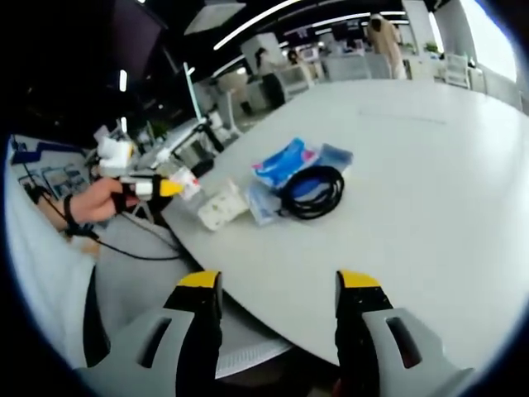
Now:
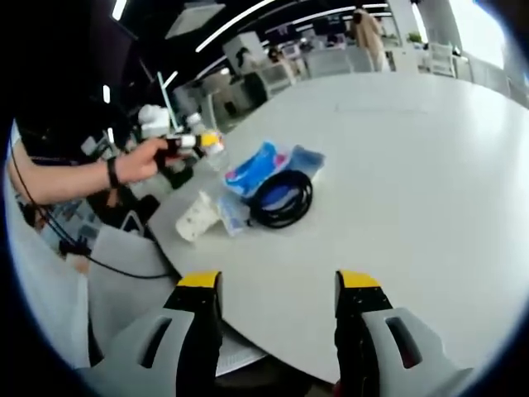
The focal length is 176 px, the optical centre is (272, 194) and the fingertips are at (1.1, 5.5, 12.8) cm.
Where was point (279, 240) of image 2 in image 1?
[309, 231]
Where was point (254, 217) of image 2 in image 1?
[285, 208]
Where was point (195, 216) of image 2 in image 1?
[222, 204]
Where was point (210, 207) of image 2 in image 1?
[238, 195]
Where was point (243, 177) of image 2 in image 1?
[273, 169]
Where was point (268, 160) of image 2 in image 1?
[297, 155]
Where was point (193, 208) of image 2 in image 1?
[220, 196]
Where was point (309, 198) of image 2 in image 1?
[339, 192]
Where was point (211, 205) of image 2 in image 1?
[239, 194]
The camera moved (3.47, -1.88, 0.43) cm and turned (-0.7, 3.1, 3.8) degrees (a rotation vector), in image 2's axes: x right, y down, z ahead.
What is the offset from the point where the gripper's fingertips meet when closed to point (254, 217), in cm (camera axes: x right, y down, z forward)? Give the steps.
Same point in image 1: (285, 208)
Lens distortion: small
Corrected for the turn = (285, 208) rotated by (0.7, -3.1, -3.8) degrees = (276, 205)
Parallax in x = 276 - 254 = 22 px
Pixels from centre = 276 - 272 = 4 px
Depth = (focal length · move right - pixels from centre · move ahead) / parallax = (176 · 3.47 - 4 · 0.43) / 22 = (610.72 - 1.72) / 22 = 609 / 22 = 27.7 cm
Right of the camera ≈ -3.0 cm
Down from the camera ≈ 3.7 cm
Offset = (right, down, depth) - fingertips = (-3.0, 3.7, 27.7) - (1.1, 5.5, 12.8) = (-4.1, -1.8, 14.9) cm
Would the fingertips close on that exact spot? no
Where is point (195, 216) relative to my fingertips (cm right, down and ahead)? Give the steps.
Same point in image 1: (222, 204)
Lens distortion: too large to triangulate
Depth by eye ≈ 28.5 cm
Right of the camera ≈ -13.5 cm
Down from the camera ≈ 3.8 cm
Offset = (right, down, depth) - fingertips = (-13.5, 3.8, 28.5) - (1.1, 5.5, 12.8) = (-14.6, -1.7, 15.7) cm
Would the fingertips close on that exact spot? no
